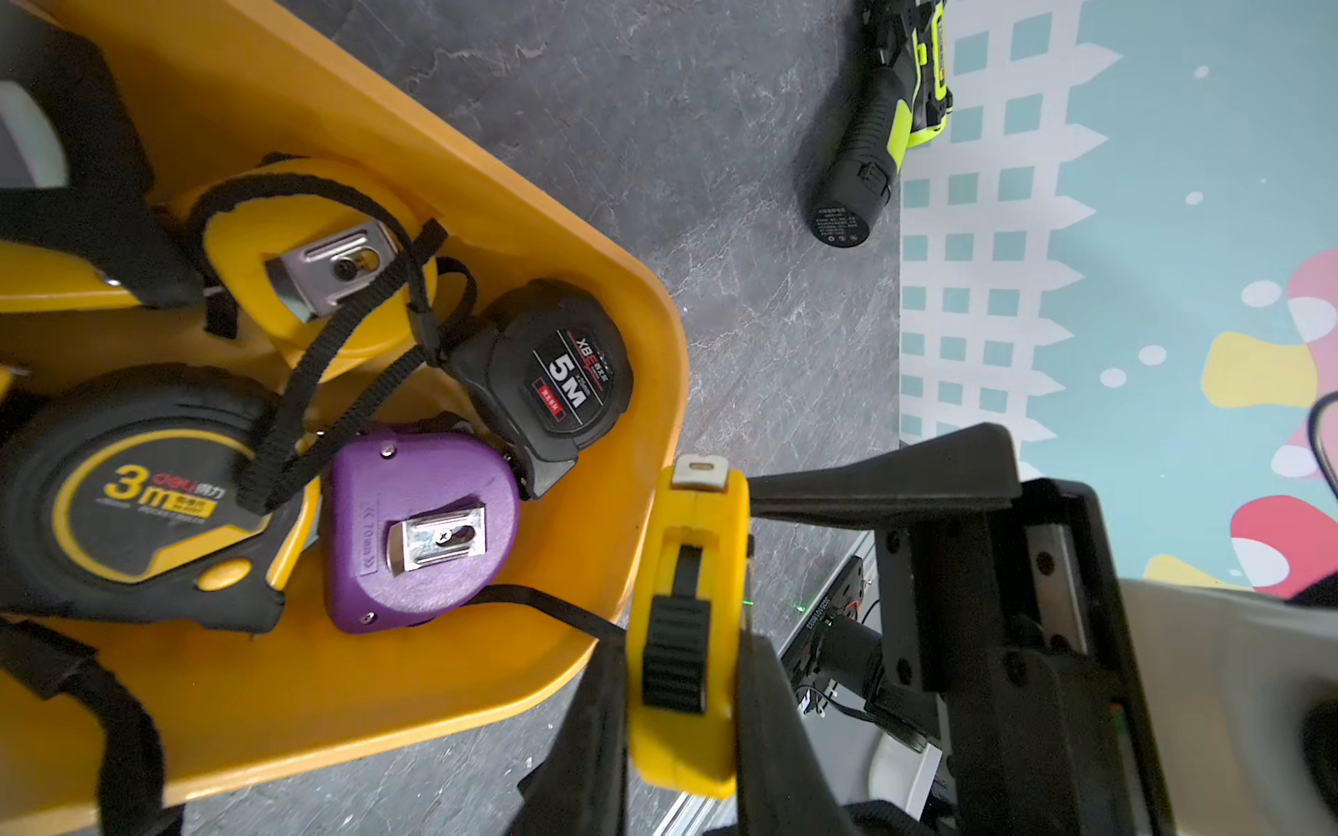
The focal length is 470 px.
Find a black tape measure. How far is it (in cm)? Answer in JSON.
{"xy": [127, 535], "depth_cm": 11.4}
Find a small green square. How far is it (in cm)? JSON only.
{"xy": [964, 184], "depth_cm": 51.1}
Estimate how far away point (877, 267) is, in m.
0.491
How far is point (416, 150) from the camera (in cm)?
12.9
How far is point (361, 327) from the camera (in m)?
0.146
